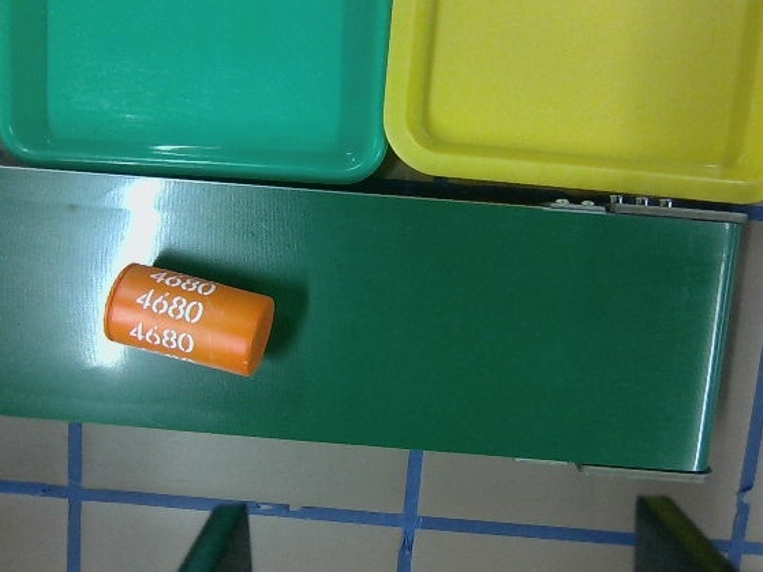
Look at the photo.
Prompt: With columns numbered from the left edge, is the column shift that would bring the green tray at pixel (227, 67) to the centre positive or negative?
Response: Positive.

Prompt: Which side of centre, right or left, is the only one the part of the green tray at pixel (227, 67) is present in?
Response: Left.

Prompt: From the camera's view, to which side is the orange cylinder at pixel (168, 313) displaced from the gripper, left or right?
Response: Left.

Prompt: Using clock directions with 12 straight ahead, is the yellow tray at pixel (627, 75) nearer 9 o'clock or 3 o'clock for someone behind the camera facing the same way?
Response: 3 o'clock.

